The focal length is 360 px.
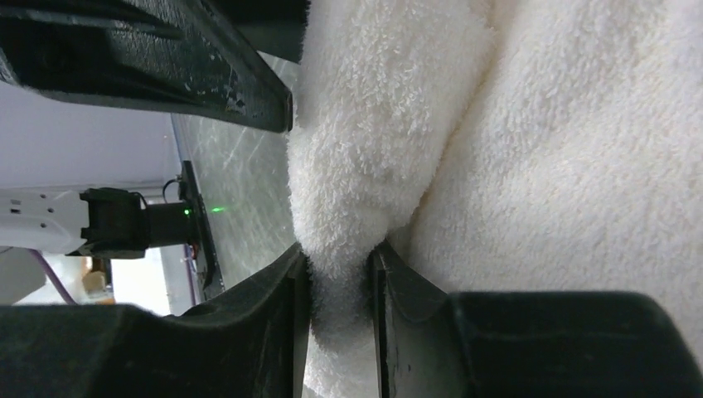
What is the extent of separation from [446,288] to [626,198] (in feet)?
0.238

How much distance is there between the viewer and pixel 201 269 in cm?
49.8

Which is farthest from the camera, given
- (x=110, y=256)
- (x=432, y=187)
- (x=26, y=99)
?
(x=26, y=99)

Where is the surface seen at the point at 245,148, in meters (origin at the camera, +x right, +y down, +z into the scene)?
(-0.108, -0.048, 0.347)

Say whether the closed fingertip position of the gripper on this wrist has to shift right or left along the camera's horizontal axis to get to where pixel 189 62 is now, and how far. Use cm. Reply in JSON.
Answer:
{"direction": "left", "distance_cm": 4.1}

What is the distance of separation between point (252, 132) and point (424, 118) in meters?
0.243

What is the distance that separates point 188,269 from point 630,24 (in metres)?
0.649

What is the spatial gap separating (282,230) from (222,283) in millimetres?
219

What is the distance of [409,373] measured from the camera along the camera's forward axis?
2.33 inches

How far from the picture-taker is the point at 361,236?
0.122 meters

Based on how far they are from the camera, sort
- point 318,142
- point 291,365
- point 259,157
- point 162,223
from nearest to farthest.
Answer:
point 291,365 → point 318,142 → point 259,157 → point 162,223

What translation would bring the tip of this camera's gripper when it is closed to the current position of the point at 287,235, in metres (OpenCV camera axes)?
(-0.049, 0.011, 0.128)

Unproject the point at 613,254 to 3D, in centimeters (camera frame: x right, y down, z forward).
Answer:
(7.0, 1.5, 9.7)

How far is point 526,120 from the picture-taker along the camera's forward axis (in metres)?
0.114

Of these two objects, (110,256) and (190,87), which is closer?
(190,87)

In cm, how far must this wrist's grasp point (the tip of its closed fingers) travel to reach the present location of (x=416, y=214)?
3.2

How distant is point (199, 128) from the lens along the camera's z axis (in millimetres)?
509

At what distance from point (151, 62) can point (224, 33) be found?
0.027 meters

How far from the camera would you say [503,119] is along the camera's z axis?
11.9 centimetres

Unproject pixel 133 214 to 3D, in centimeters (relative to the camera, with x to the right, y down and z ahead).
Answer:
(-29.3, 2.2, 46.4)

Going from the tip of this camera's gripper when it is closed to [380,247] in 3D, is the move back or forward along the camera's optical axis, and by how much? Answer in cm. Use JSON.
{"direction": "back", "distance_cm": 2.9}

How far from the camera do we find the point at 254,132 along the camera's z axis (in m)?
0.321

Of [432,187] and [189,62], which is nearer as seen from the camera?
[189,62]

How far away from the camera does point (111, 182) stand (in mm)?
777

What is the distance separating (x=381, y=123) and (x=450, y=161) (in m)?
0.037

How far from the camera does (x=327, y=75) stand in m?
0.113

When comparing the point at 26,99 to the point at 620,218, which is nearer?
the point at 620,218
